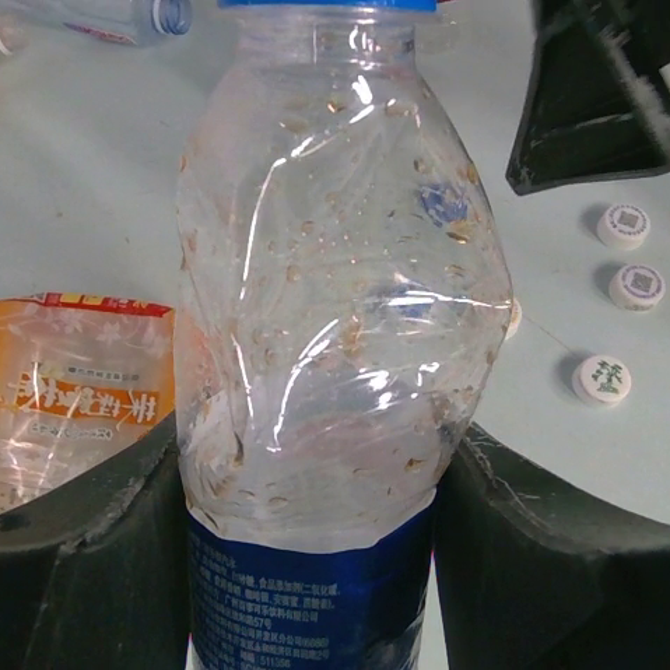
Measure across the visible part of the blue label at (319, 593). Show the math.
Real size ≈ 4.0 cm
Endpoints: (193, 598), (424, 589)
Size in pixels = √((424 − 193)² + (598 − 589)²) = 231 px
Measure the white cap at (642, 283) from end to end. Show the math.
Real size ≈ 3.2 cm
Endpoints: (620, 306), (655, 270)
Size in pixels = √((655 − 620)² + (306 − 270)²) = 50 px
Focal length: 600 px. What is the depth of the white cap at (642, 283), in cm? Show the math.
Depth = focal length × real size ÷ size in pixels = 600 × 3.2 ÷ 50 = 38.4 cm
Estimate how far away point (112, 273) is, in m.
0.394
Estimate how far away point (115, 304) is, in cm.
32.4
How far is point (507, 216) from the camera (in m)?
0.402
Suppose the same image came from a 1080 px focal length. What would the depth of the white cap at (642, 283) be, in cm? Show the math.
Depth = focal length × real size ÷ size in pixels = 1080 × 3.2 ÷ 50 = 69.1 cm
